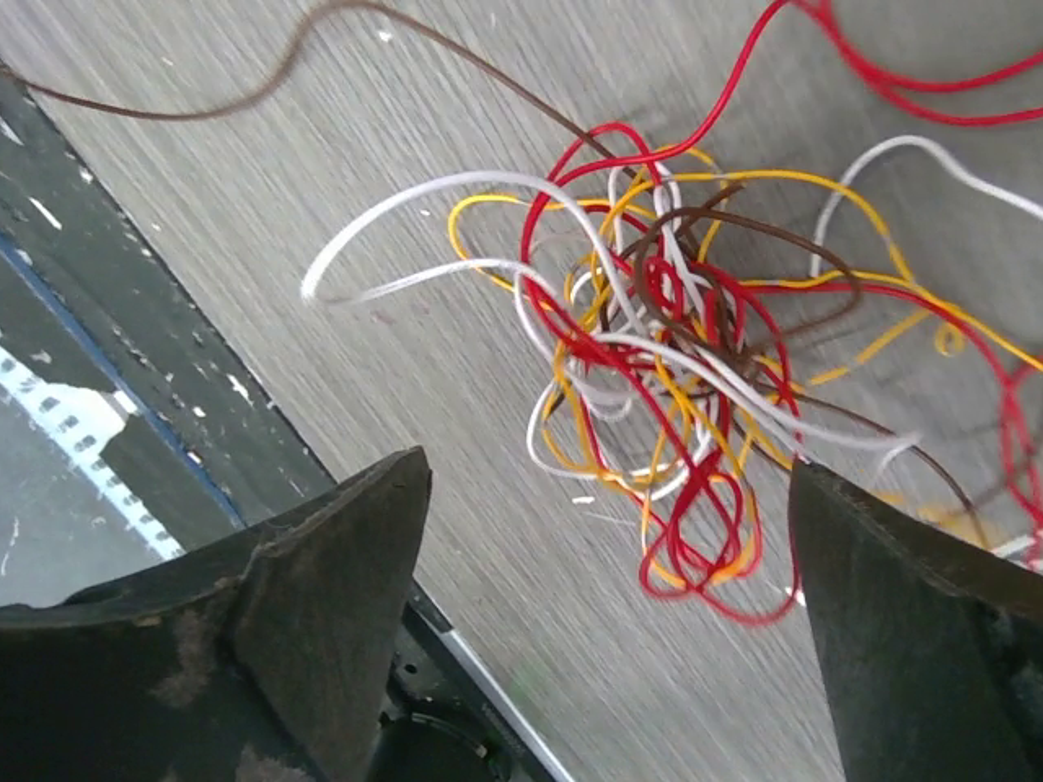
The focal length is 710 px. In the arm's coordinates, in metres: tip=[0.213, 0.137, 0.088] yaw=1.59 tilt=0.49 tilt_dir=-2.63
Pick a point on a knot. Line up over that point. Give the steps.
Knot: at (691, 375)
Spot straight below the gripper: (661, 364)
Offset right in the picture ≈ 0.009 m
Offset up in the picture ≈ -0.003 m
Picture right, in the arm's axes = (cos(yaw), sin(yaw)) = (cos(1.59), sin(1.59)) = (-0.019, 1.000)
Picture up, in the arm's axes = (-sin(yaw), cos(yaw)) = (-1.000, -0.019)
Move = offset right × picture right + offset up × picture up = 0.009 × (-0.019, 1.000) + (-0.003) × (-1.000, -0.019) = (0.003, 0.009) m
New position = tip + move = (0.213, 0.137) + (0.003, 0.009) = (0.216, 0.146) m
Distance to move = √(0.003² + 0.009²) = 0.009 m
Already lined up (within 0.02 m)? 0.009 < 0.02, so yes
